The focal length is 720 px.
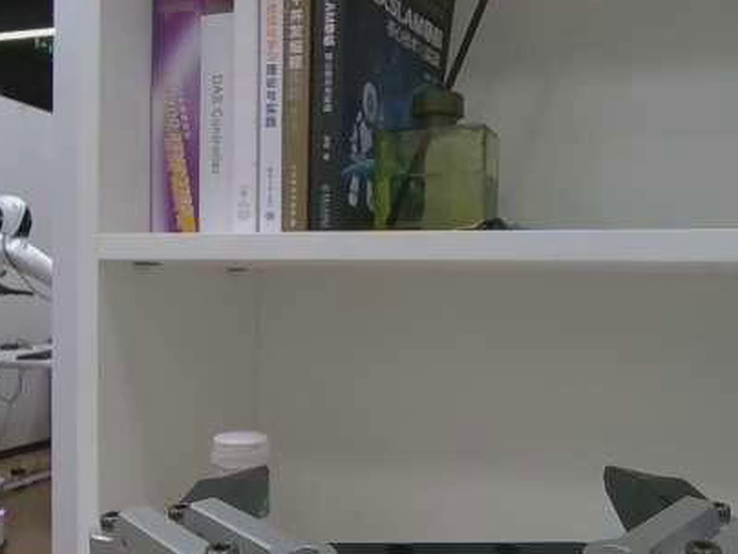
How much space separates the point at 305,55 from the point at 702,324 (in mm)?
390

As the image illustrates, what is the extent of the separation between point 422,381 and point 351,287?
0.113 m

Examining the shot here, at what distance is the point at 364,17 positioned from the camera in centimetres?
53.7

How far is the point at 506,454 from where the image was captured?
2.113 feet

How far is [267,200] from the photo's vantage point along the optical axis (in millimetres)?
524

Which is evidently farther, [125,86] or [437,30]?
[437,30]

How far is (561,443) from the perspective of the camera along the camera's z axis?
62.9cm

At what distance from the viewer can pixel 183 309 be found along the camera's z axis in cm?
60.4

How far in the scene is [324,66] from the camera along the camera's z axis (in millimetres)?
512

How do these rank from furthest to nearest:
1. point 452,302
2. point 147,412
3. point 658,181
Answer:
point 452,302 → point 658,181 → point 147,412

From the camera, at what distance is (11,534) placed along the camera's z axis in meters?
2.908

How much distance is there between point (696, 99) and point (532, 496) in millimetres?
375

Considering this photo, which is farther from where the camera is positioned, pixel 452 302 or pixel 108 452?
pixel 452 302

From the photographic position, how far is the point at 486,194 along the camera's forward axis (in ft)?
1.766

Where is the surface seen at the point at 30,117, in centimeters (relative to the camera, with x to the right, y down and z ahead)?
(-201.9, -94.4, 439.6)

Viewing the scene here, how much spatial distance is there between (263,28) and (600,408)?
0.416 meters

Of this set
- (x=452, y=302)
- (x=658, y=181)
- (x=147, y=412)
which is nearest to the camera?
(x=147, y=412)

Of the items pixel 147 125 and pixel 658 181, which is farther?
pixel 658 181

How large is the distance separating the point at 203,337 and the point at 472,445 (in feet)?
0.861

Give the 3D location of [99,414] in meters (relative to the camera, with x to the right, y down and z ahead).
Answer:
(-0.190, 0.097, 0.507)

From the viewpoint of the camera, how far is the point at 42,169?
174.26 inches

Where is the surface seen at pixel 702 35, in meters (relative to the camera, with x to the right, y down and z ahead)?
(0.282, -0.204, 0.602)

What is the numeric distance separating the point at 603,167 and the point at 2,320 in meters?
4.040
